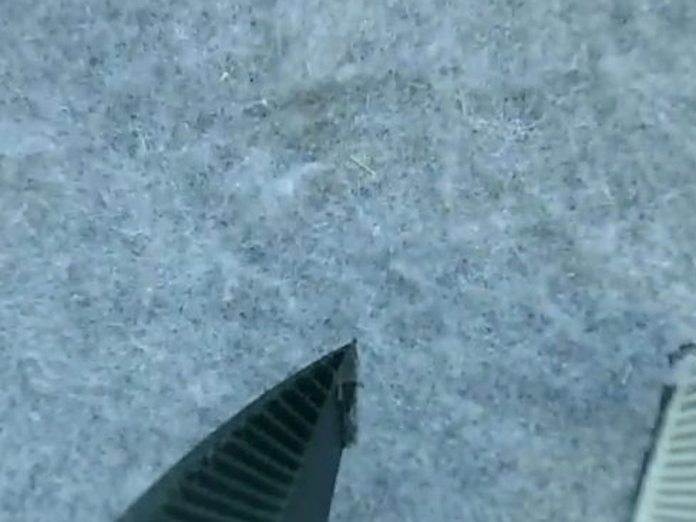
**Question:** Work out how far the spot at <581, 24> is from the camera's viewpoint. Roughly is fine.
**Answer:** 5 in

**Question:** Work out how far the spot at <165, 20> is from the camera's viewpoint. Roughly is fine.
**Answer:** 6 in

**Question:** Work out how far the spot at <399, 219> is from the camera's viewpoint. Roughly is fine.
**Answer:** 5 in

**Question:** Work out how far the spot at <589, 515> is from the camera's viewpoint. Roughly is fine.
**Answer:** 5 in

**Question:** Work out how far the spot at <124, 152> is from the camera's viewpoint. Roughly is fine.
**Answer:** 6 in

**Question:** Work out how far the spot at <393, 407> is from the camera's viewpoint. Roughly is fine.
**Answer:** 5 in

